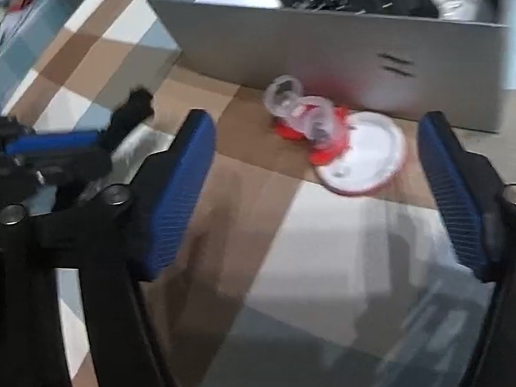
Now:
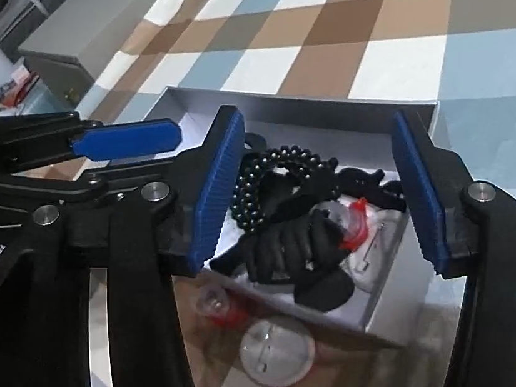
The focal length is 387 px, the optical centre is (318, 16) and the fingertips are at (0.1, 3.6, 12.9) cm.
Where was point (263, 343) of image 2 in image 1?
[344, 144]
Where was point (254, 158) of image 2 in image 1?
out of view
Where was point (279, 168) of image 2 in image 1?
out of view
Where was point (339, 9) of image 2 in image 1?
out of view
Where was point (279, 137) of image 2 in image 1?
out of view
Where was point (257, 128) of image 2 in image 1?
out of view
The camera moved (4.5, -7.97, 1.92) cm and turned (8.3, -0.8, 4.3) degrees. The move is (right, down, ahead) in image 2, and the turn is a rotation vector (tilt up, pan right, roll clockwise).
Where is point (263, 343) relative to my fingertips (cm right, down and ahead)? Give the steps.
Same point in image 1: (344, 144)
Lens distortion: too large to triangulate
Depth ≈ 13.8 cm
Right of the camera ≈ -2.7 cm
Down from the camera ≈ 16.1 cm
Offset = (right, down, depth) - fingertips = (-2.7, 16.1, 13.8) - (0.1, 3.6, 12.9) = (-2.8, 12.5, 0.9) cm
Between the fingers? no
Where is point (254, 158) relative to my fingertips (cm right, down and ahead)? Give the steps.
Same point in image 1: out of view, so can't triangulate
Depth ≈ 19.5 cm
Right of the camera ≈ -3.5 cm
Down from the camera ≈ 7.6 cm
Offset = (right, down, depth) - fingertips = (-3.5, 7.6, 19.5) - (0.1, 3.6, 12.9) = (-3.6, 4.0, 6.6) cm
Between the fingers? no
